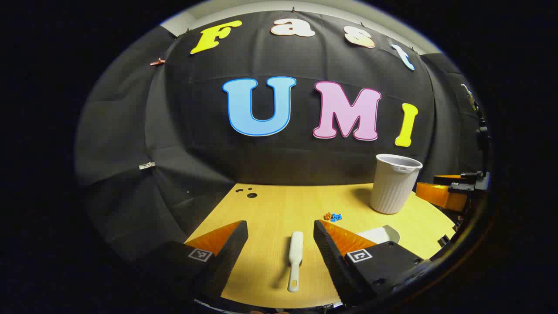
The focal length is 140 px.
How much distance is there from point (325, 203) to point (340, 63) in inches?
31.90

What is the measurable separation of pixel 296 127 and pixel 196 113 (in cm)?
54.8

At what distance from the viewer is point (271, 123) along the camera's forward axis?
0.644 metres

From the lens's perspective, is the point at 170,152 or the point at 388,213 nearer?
the point at 388,213

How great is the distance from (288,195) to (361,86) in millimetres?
767

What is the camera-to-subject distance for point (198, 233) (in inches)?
15.04

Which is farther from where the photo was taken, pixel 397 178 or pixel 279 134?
pixel 279 134

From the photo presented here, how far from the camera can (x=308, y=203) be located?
62.6 centimetres

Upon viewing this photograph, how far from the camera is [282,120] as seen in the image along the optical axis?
0.637 metres

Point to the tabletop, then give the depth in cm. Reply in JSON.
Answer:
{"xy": [270, 209], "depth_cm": 58.0}

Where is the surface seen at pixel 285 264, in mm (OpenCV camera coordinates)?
(19, 333, 282)

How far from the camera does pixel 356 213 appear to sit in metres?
0.497

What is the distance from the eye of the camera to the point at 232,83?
57.0 centimetres

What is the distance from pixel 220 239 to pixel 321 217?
1.645 feet

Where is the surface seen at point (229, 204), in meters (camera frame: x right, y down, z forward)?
(-0.233, 0.246, 0.605)

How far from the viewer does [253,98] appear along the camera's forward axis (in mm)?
605

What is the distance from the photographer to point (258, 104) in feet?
2.019
